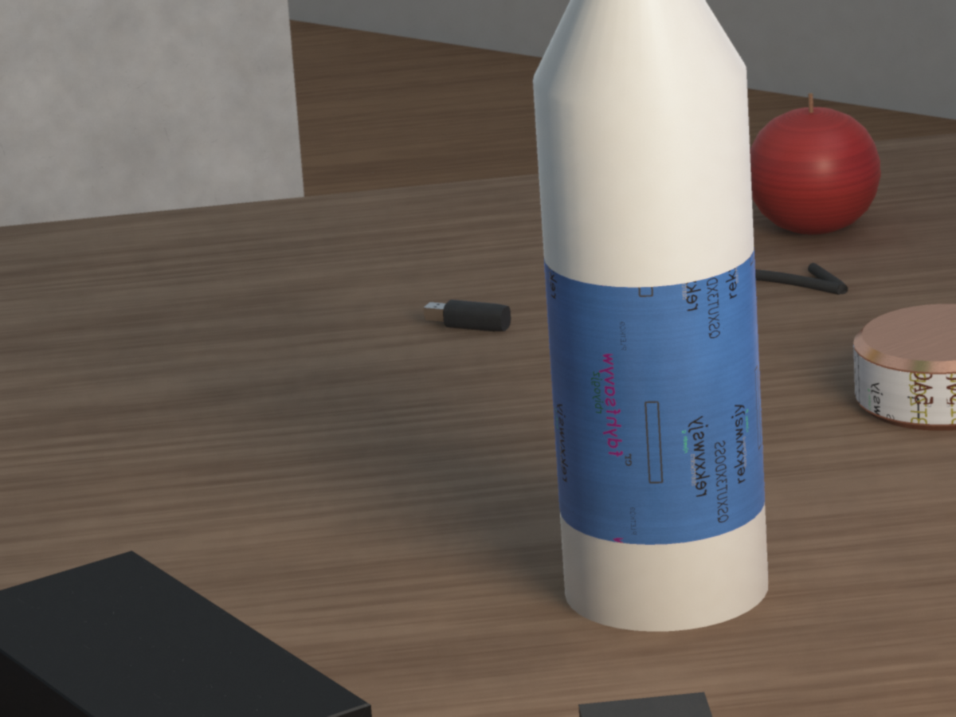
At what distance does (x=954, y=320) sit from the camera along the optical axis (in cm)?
194.5

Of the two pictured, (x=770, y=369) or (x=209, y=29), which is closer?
(x=770, y=369)

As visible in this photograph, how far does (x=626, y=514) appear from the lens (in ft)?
5.591

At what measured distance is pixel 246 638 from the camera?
1627mm

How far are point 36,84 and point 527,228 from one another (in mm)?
1188

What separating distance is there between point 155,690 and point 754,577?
286mm

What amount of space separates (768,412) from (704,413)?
0.851ft

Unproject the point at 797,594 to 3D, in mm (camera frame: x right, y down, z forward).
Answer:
(137, 101, 1747)

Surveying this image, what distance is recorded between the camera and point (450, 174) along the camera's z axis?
16.142ft

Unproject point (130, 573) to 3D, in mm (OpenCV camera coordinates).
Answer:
(-145, 89, 1696)

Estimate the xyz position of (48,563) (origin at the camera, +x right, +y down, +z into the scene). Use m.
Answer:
(-0.193, 0.092, 1.830)

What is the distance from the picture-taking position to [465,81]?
527.7 centimetres

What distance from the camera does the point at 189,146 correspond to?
11.039ft

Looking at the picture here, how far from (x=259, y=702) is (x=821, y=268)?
62.8 centimetres

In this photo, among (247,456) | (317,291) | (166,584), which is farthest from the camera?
(317,291)

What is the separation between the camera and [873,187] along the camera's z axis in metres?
2.161

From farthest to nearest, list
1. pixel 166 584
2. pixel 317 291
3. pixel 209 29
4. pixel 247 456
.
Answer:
pixel 209 29
pixel 317 291
pixel 247 456
pixel 166 584

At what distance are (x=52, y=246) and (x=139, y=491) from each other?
37.0 centimetres

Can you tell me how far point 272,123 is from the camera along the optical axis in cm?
336.6

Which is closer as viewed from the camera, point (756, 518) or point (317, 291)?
point (756, 518)

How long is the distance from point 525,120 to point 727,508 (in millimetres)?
3413

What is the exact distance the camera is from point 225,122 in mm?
3361
